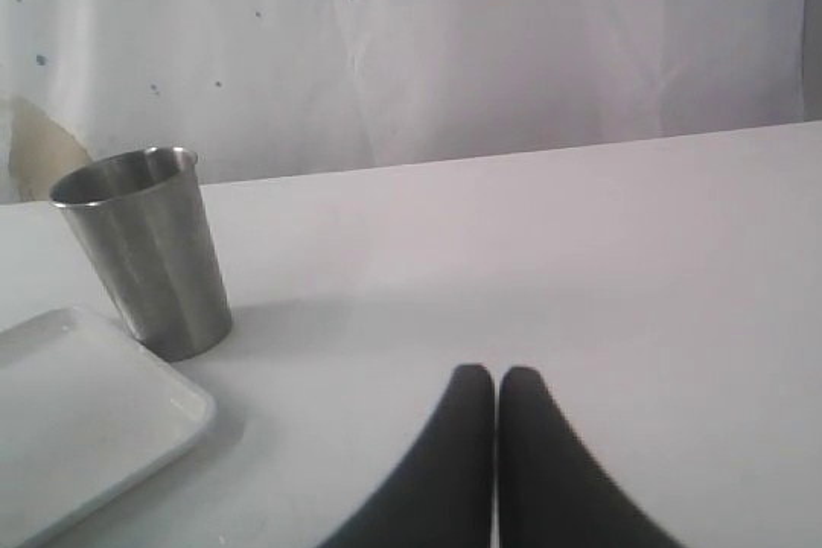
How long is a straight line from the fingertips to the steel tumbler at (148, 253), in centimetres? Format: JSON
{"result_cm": 39.7}
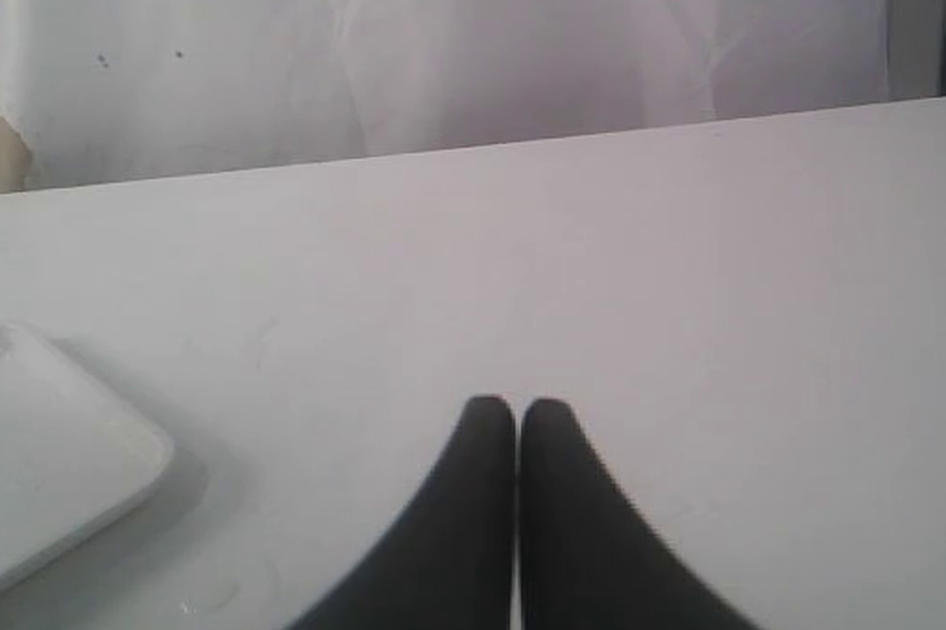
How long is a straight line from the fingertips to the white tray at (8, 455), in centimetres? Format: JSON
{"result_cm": 42.7}
